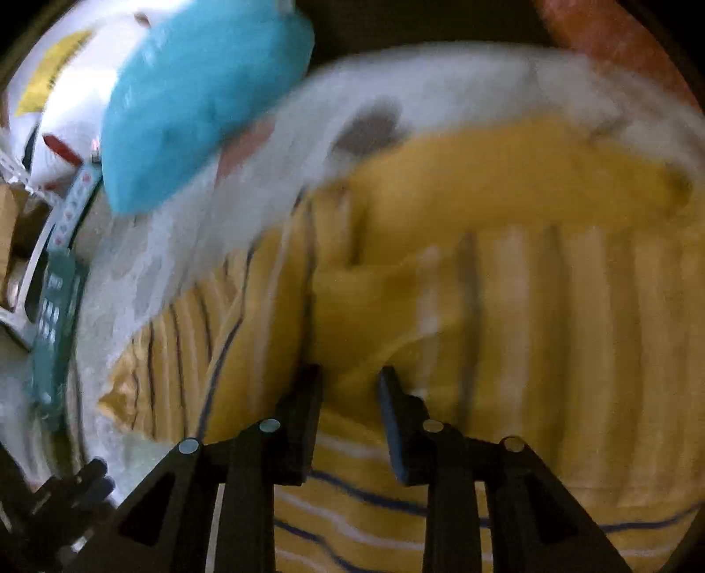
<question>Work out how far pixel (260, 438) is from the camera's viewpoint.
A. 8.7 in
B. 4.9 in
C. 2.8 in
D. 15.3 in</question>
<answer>C</answer>
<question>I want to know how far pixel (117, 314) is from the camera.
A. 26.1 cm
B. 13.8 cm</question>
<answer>A</answer>
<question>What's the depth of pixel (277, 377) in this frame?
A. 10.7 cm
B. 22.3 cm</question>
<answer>A</answer>
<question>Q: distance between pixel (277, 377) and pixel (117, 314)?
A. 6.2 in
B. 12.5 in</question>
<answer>B</answer>
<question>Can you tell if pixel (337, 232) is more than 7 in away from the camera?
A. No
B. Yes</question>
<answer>A</answer>
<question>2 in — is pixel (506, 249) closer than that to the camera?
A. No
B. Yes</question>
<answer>A</answer>
